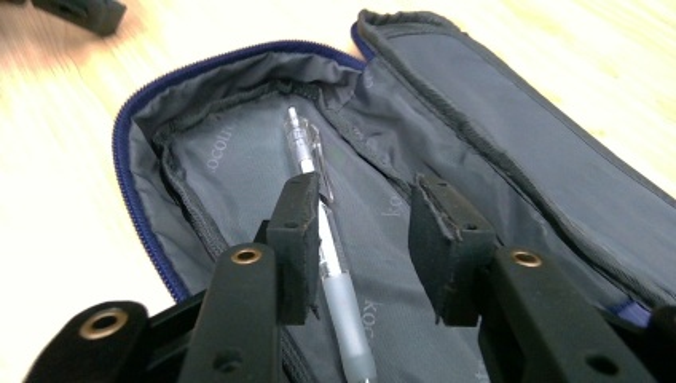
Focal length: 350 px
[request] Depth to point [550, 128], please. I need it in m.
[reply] ~0.184 meters.
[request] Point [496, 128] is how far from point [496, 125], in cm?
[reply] ~0.3 centimeters.
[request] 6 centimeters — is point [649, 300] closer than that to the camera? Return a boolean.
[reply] False
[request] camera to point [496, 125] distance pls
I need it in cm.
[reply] ~16.9 centimeters.
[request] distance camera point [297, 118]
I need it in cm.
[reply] ~18.6 centimeters.
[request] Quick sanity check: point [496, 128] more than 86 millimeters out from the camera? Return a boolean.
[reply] True
